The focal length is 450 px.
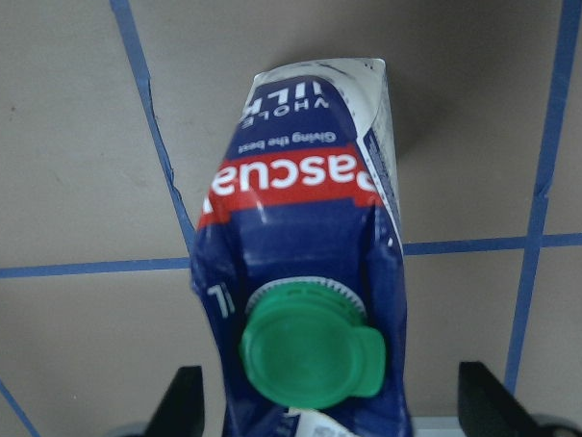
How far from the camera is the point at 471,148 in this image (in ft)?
0.885

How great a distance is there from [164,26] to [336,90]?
0.494 ft

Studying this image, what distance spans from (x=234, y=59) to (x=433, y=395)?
1.046 ft

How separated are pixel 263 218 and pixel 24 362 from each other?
1.382 ft

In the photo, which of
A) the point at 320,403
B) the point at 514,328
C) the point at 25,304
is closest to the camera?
the point at 320,403

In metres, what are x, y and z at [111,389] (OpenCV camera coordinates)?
(-0.173, 0.164, 0.432)

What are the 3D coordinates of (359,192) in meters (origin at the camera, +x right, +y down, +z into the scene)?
(0.017, -0.006, 0.108)

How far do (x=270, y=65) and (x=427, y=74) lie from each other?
8.9 centimetres

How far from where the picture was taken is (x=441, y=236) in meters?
0.304

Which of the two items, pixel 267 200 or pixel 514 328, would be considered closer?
pixel 267 200

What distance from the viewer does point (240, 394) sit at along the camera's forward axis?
0.367 ft

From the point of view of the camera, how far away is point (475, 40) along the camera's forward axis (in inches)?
9.38

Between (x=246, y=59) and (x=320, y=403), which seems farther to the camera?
(x=246, y=59)

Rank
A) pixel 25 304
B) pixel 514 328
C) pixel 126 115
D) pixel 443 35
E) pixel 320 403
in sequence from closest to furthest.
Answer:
pixel 320 403 → pixel 443 35 → pixel 126 115 → pixel 514 328 → pixel 25 304

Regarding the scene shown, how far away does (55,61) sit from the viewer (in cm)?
26.8

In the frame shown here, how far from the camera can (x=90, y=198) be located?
1.044 ft

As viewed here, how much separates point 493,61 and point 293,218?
19.3 centimetres

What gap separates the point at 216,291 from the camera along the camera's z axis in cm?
10.8

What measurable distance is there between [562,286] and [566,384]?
107mm

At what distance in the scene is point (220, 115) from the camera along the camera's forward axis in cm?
27.5

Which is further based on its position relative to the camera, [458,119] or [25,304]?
[25,304]

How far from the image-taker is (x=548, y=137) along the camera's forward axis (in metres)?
0.261

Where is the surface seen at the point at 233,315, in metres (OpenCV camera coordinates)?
(-0.014, 0.024, 0.110)
